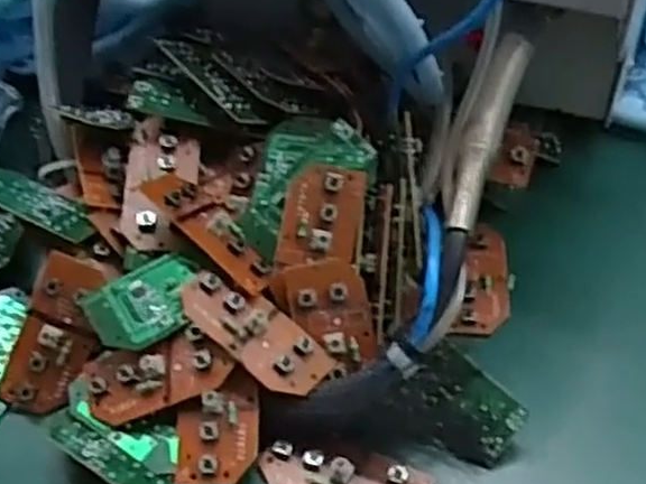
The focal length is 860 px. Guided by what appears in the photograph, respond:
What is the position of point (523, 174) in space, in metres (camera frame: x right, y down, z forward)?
(0.087, -0.029, 0.383)

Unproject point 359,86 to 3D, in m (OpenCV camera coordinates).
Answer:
(0.015, -0.067, 0.376)

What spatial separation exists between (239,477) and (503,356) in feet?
0.380

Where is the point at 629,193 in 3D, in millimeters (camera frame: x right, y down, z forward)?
(141, -22, 406)

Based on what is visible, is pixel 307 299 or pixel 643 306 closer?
pixel 307 299

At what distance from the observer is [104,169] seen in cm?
37.0

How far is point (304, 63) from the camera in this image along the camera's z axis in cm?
38.8

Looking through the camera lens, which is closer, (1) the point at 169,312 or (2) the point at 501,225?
(1) the point at 169,312

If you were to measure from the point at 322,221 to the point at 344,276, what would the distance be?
2.3 cm

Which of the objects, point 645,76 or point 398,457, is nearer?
point 398,457

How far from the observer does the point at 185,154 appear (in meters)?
0.367

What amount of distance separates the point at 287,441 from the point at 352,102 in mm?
147

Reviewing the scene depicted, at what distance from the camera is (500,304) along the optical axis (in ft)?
1.172

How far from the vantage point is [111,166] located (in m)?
0.371

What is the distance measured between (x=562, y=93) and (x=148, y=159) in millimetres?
185

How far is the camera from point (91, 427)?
0.311 metres

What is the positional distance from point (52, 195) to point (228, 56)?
0.100 meters

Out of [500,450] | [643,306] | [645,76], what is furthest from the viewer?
[645,76]

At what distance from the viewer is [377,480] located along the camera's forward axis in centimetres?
30.2

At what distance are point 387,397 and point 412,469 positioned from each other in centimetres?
2.8

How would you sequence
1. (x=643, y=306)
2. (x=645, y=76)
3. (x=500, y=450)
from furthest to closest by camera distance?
(x=645, y=76) > (x=643, y=306) > (x=500, y=450)

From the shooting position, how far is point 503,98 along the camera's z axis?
333mm

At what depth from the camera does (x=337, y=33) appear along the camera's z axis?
396mm
